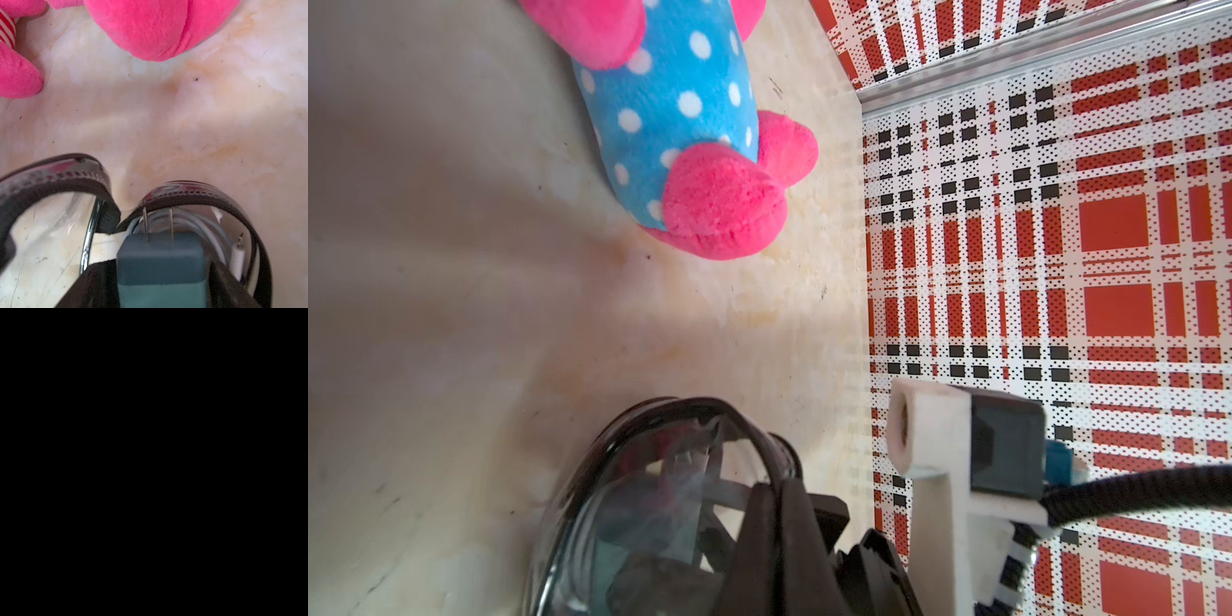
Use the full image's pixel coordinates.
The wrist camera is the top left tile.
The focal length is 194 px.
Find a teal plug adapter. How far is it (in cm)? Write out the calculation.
Location: (162, 287)
Edge pixels: (118, 289), (208, 286)
Size in the image = √((208 − 118)² + (289 − 286)²) = 90 px
True size ≈ 3.7 cm
Depth = focal length × true size ÷ size in the image = 194 × 3.7 ÷ 90 = 8.0 cm
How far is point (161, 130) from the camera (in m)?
0.137
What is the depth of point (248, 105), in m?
0.116
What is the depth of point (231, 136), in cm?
11.8
